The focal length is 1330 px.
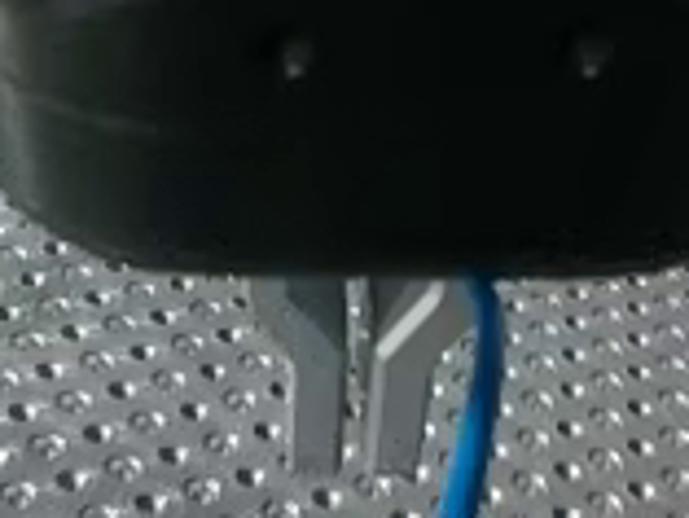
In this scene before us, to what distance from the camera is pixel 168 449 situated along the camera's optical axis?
0.33m

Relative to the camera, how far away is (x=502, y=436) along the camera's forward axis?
0.37 metres

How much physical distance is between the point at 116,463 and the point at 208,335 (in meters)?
0.07

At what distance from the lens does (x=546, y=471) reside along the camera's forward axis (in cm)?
35.9

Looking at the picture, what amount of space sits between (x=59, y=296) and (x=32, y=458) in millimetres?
73

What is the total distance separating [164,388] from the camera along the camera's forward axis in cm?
35.4

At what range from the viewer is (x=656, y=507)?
354mm

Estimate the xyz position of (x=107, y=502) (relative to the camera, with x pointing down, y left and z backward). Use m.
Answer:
(0.058, 0.056, -0.311)

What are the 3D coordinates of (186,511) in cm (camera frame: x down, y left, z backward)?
(6.1, 3.8, -31.5)

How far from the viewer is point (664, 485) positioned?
0.36m

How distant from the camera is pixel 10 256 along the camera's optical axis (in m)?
0.40

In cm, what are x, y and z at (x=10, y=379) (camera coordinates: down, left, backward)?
(3.2, 8.8, -34.6)

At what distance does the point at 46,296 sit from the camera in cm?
38.0

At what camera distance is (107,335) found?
37.0 cm
